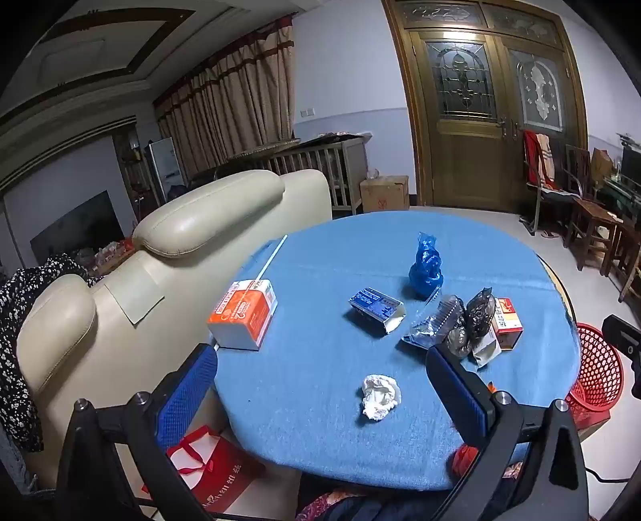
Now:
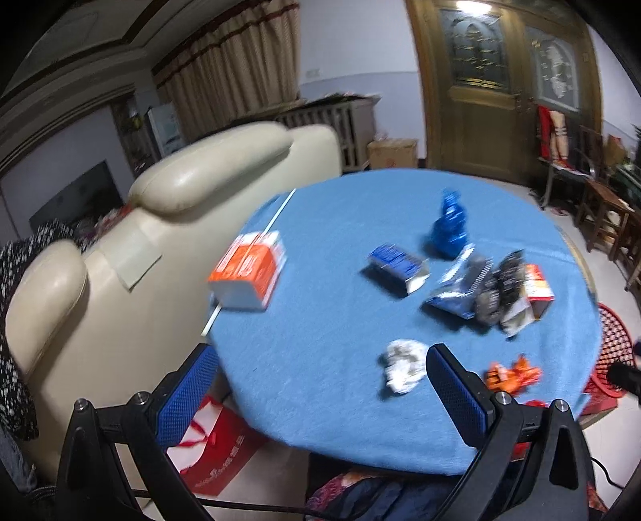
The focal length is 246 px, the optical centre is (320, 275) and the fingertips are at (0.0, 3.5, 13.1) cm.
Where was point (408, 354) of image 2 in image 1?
[381, 386]
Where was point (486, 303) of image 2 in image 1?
[456, 338]
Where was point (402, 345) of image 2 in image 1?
[376, 379]
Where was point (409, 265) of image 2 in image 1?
[387, 308]
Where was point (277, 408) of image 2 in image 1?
[268, 433]
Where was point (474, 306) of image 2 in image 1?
[444, 342]
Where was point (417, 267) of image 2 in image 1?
[394, 309]
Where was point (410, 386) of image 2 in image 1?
[383, 414]
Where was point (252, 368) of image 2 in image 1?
[247, 400]
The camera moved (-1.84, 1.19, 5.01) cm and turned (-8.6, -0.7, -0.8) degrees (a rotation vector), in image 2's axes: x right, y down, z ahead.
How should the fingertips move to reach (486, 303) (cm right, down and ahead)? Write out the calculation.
Match in image 1: (456, 338)
Lens distortion: too large to triangulate
Estimated depth ~ 26.7 cm
Right of the camera ~ 21.8 cm
Down from the camera ~ 3.6 cm
Offset = (right, down, depth) - fingertips = (21.8, 3.6, 26.7) - (0.0, 3.5, 13.1) = (21.8, 0.1, 13.6) cm
Between the fingers? no
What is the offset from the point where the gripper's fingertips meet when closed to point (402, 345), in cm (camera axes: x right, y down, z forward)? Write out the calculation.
Match in image 1: (376, 379)
Lens distortion: small
With the camera's turn undone = (376, 379) rotated by (8.6, 0.7, 0.8) degrees = (375, 339)
Parallax in x = 375 - 402 = -27 px
Pixels from centre = 375 - 320 = 55 px
Depth = (focal length * move right - pixels from centre * move ahead) / parallax = (246 * (-1.84) - 55 * 5.01) / (-27) = (-452.64 - 275.55) / (-27) = -728.19 / (-27) = 27.0 cm
Right of the camera ~ 9.7 cm
Down from the camera ~ 8.2 cm
Offset = (right, down, depth) - fingertips = (9.7, 8.2, 27.0) - (0.0, 3.5, 13.1) = (9.7, 4.7, 13.9) cm
Between the fingers? no
